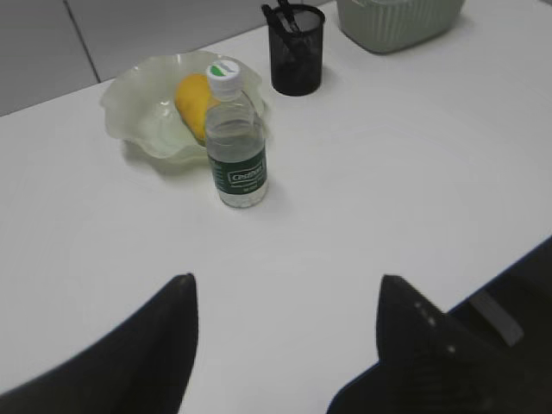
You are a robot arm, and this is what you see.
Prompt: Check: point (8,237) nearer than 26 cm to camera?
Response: No.

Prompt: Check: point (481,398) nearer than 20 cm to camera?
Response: Yes.

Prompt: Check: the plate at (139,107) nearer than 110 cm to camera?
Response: Yes.

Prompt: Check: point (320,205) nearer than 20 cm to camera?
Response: No.

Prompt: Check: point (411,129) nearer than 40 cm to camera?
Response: No.

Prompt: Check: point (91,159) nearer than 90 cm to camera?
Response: Yes.

